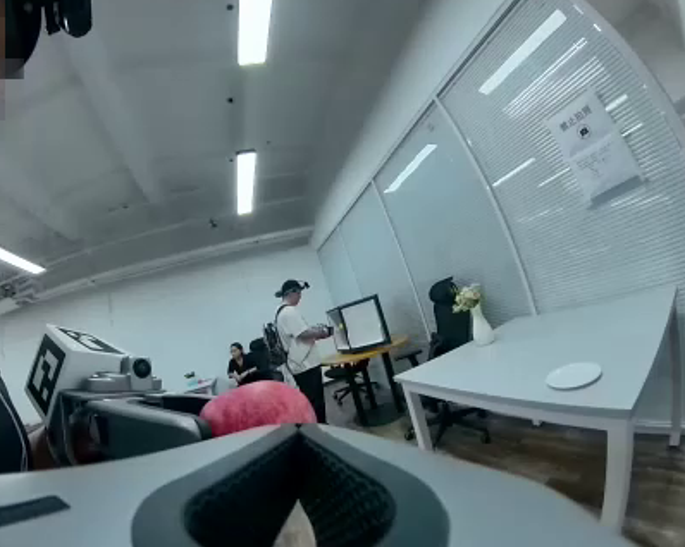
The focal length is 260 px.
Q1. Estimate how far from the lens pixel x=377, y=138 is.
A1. 8.3 feet

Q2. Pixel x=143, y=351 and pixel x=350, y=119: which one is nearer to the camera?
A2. Pixel x=350, y=119

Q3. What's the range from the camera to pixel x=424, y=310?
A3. 8.4 feet

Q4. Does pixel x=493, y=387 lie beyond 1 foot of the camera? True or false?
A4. True

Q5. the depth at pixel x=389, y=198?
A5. 8.7 feet

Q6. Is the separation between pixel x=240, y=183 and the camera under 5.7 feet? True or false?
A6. False

